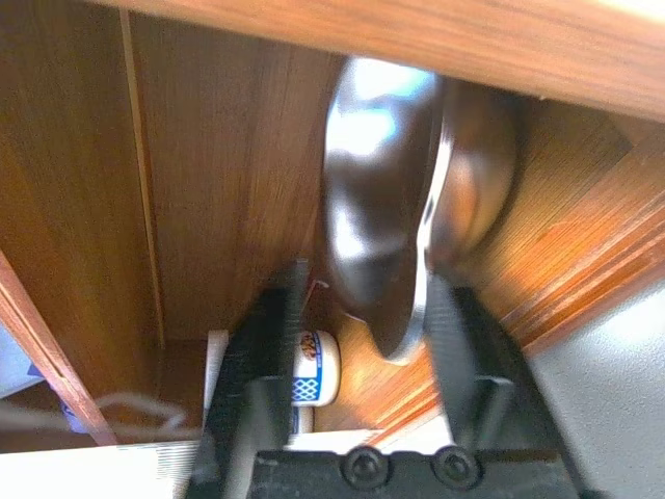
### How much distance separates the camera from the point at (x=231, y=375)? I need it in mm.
Close to 75 millimeters.

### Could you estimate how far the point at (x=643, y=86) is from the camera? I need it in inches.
2.7 inches from the camera.

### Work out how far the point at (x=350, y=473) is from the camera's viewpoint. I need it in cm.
That's 5.9 centimeters.

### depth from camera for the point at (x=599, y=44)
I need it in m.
Around 0.063 meters.

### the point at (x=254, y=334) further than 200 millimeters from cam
No.

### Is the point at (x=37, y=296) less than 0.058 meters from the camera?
No.

